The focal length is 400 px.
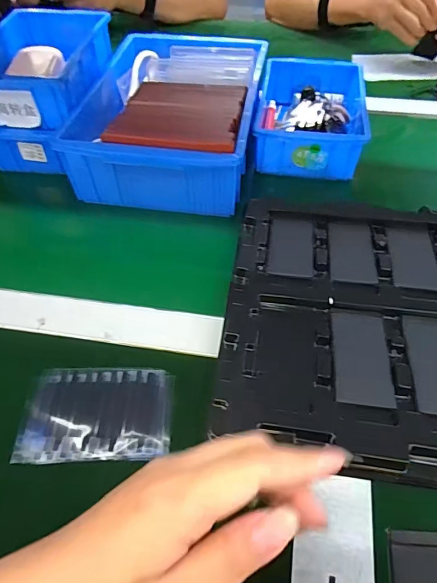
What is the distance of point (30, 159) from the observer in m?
0.51

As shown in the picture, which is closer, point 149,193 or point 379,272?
point 379,272

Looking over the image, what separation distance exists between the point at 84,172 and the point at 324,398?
346mm

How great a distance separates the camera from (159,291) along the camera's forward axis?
118.8cm

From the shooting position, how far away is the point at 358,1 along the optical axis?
66.1cm

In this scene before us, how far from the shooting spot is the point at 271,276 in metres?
0.37

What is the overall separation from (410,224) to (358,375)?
194 millimetres

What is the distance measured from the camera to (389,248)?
0.39m

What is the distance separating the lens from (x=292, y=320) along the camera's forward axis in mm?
342

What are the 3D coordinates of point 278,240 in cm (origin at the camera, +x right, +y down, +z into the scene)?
(6.1, -5.2, 40.4)

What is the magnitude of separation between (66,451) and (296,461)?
7.97 inches

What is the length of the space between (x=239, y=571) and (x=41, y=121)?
0.48 metres

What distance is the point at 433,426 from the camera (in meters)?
0.28

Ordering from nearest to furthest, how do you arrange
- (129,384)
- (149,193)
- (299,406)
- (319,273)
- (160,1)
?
1. (299,406)
2. (129,384)
3. (319,273)
4. (149,193)
5. (160,1)

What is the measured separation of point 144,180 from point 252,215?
0.425 ft

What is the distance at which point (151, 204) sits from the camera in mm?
474

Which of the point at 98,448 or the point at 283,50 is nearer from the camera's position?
the point at 98,448

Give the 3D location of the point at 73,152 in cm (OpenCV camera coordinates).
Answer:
(-15.6, -14.9, 43.0)

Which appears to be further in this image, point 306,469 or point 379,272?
point 379,272

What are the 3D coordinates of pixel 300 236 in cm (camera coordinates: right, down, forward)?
(8.4, -5.7, 40.9)

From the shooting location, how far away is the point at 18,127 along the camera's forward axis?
474mm

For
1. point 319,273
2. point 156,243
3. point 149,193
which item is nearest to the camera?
point 319,273

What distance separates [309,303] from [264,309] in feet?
0.13
